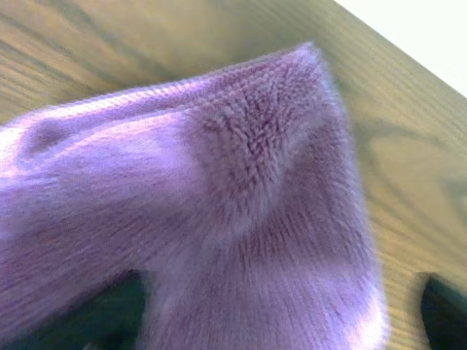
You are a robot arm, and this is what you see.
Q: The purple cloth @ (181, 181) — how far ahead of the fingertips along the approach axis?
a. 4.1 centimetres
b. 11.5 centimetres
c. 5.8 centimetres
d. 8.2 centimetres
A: d.
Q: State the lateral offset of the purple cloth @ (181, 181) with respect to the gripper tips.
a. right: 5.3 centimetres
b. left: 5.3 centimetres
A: b.
